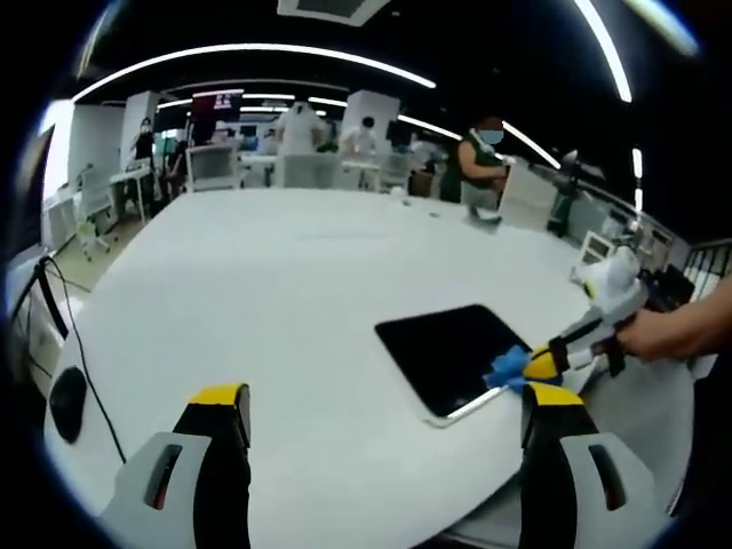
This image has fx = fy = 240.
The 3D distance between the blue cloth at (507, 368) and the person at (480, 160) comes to 1567 mm.
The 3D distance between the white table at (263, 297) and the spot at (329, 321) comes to 110 mm.
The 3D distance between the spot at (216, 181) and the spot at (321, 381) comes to 2129 mm.
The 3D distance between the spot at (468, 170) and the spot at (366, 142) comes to 2696 mm.
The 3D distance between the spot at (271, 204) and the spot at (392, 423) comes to 785 mm.
